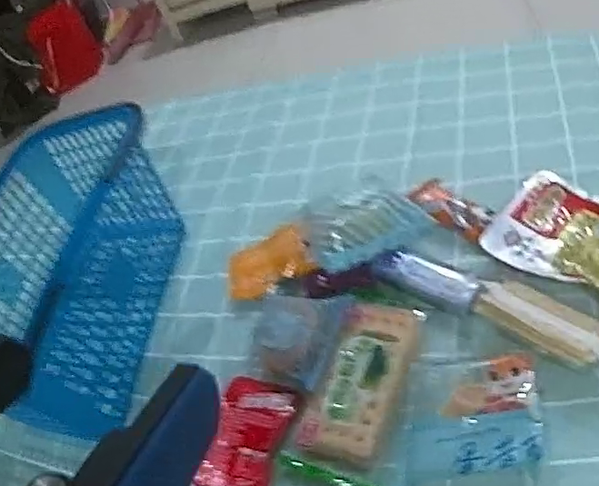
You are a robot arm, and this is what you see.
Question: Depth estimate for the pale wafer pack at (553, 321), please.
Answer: 28.8 cm

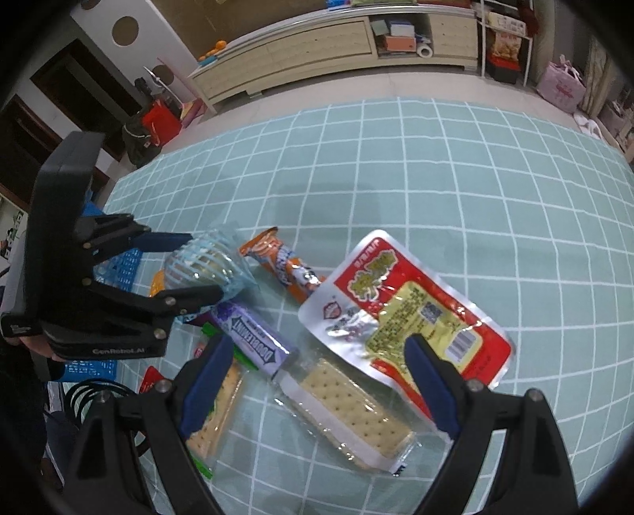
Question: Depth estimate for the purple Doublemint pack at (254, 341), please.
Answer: 14.8 cm

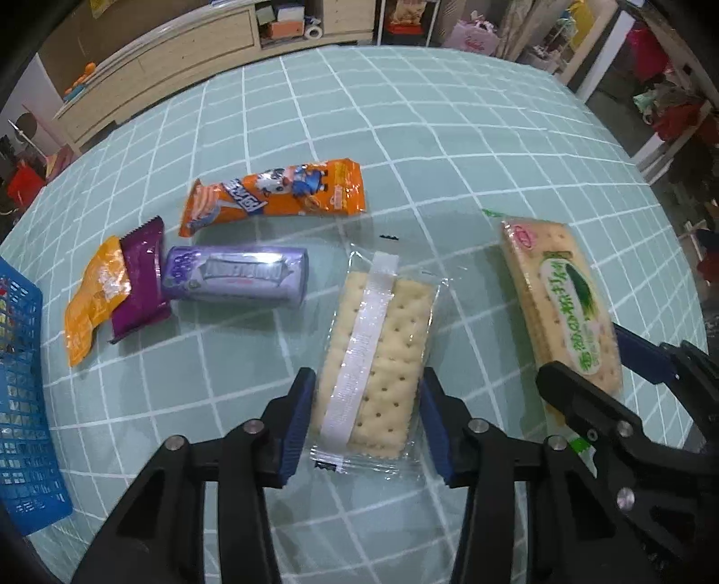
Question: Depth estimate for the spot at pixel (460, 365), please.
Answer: 13.3 cm

